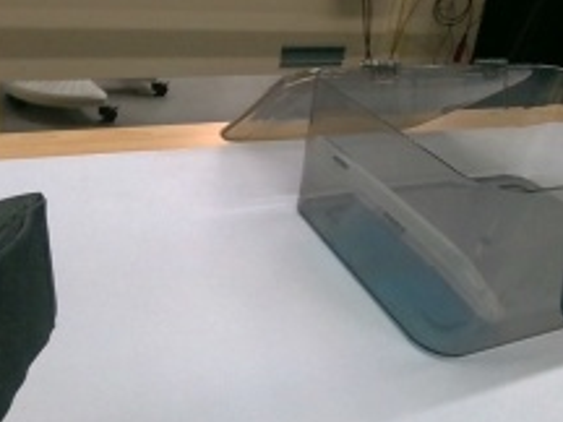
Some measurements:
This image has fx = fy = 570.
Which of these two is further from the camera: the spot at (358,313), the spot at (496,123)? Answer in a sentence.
Out of the spot at (358,313) and the spot at (496,123), the one further from the camera is the spot at (496,123).

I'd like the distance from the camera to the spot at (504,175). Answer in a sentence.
The spot at (504,175) is at a depth of 49.7 centimeters.

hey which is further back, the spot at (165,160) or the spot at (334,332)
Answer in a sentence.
Between the spot at (165,160) and the spot at (334,332), the one lying at greater depth is the spot at (165,160).

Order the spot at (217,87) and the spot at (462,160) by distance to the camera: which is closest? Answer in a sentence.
Between the spot at (217,87) and the spot at (462,160), the one that comes first in depth is the spot at (462,160).

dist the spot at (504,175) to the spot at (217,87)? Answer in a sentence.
Measured point to point, the spot at (504,175) and the spot at (217,87) are 200.1 centimeters apart.

